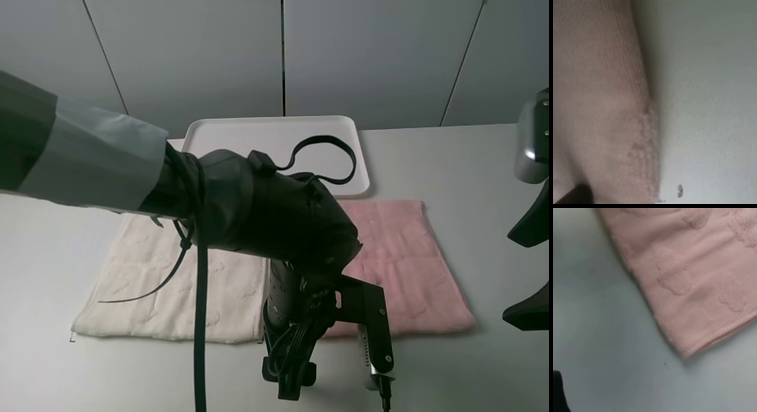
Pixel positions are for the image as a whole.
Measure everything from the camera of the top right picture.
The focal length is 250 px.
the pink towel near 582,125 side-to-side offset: 1.6 inches left
